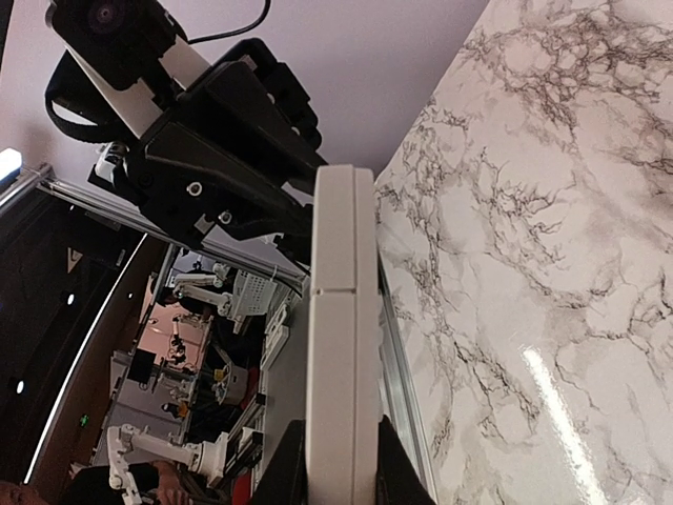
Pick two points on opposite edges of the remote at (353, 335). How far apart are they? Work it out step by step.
Actual size ≈ 1.5 cm
Edge pixels: (308, 335), (379, 335)
Size in the image = 379 - 308 = 71 px
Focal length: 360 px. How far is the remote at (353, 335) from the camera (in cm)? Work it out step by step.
Depth = focal length × actual size / size in the image = 360 × 1.5 / 71 = 7.6 cm
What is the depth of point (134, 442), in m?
0.785
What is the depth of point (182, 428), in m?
2.801
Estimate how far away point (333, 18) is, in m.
0.557
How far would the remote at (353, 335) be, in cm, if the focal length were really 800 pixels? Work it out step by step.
Depth = focal length × actual size / size in the image = 800 × 1.5 / 71 = 16.9 cm
